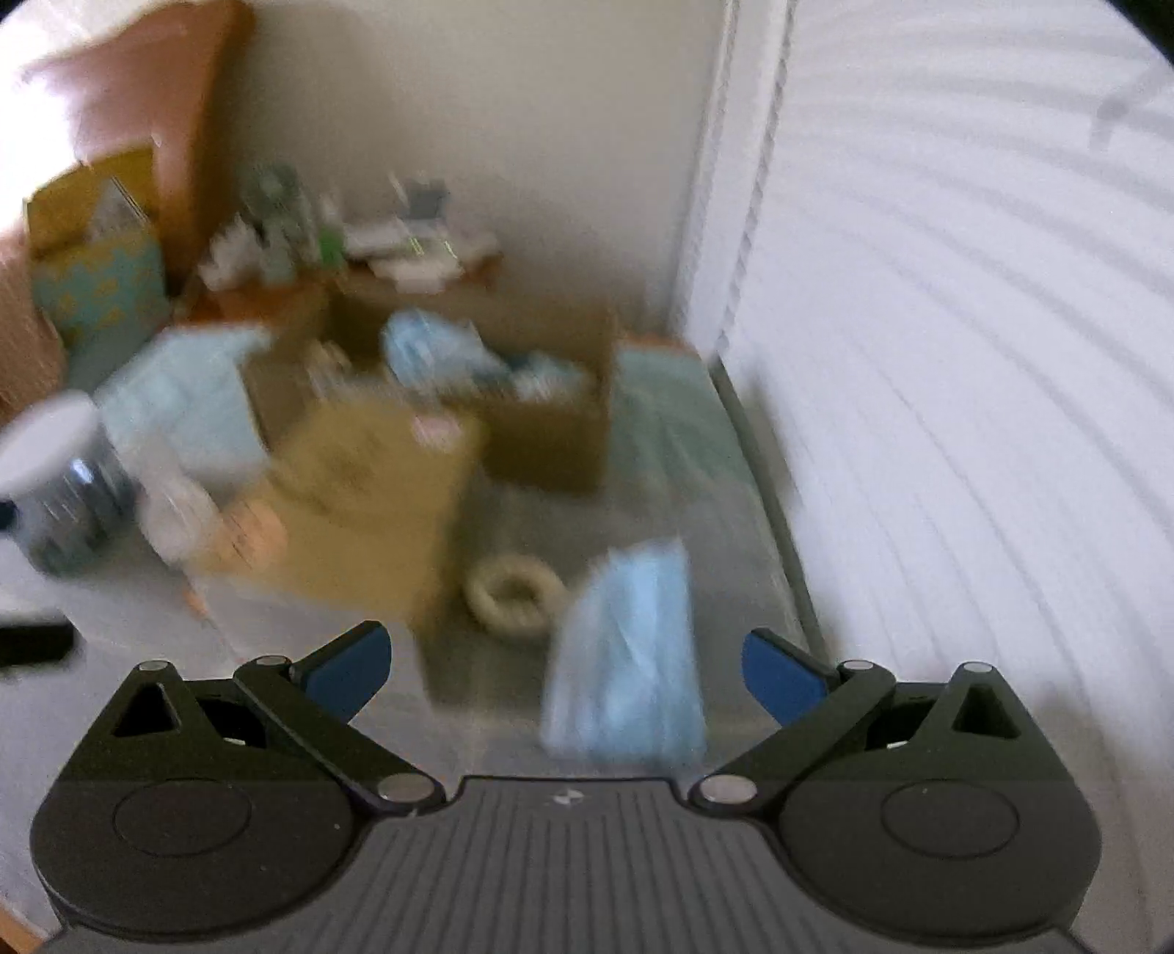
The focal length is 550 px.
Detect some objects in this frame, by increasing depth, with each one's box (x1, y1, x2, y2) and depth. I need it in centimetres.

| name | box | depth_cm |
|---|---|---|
| light blue plastic packet | [541, 539, 706, 765] | 19.8 |
| brown cardboard box | [189, 400, 484, 637] | 21.0 |
| beige tape roll | [465, 555, 567, 640] | 25.6 |
| brown cardboard box | [242, 277, 616, 493] | 29.3 |
| light blue plastic packet | [381, 309, 510, 390] | 32.8 |
| light blue plastic packet | [512, 352, 591, 401] | 35.8 |
| green bottle | [318, 192, 347, 271] | 72.5 |

